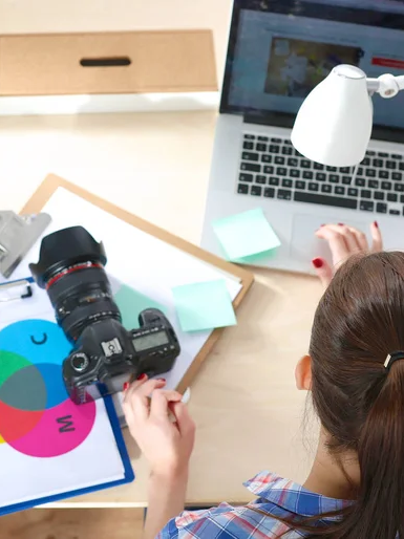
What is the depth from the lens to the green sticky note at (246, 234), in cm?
110.0
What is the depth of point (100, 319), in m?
0.954
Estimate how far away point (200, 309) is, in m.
1.048
